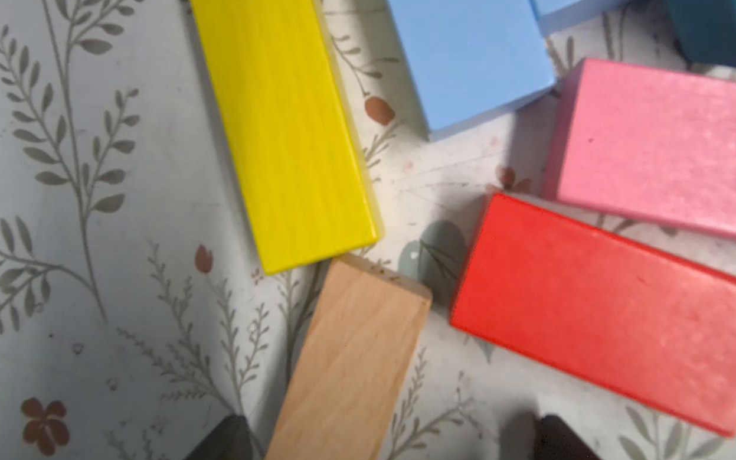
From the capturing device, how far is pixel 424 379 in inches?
4.09

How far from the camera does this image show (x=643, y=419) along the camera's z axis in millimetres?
94

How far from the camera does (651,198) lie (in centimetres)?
7.9

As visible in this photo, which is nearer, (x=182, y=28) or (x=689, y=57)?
(x=689, y=57)

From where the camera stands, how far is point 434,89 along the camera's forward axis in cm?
8.5

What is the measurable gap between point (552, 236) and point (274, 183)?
2.49 inches

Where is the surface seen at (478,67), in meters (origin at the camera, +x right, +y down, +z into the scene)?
(0.024, -0.033, 0.083)

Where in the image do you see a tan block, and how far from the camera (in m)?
(340, 404), 0.092 m

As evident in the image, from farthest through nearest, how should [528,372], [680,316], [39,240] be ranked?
1. [39,240]
2. [528,372]
3. [680,316]

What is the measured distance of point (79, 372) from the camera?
0.123m

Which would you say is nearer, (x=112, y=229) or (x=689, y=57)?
(x=689, y=57)

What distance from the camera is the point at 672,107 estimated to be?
76 millimetres

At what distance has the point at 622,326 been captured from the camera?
81 mm

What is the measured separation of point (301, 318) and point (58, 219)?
78mm

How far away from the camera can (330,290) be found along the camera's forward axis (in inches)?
3.62

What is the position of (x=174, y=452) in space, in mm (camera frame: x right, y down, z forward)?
(-54, 58, 119)

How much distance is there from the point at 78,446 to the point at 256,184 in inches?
3.73

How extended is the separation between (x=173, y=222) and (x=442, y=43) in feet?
0.278
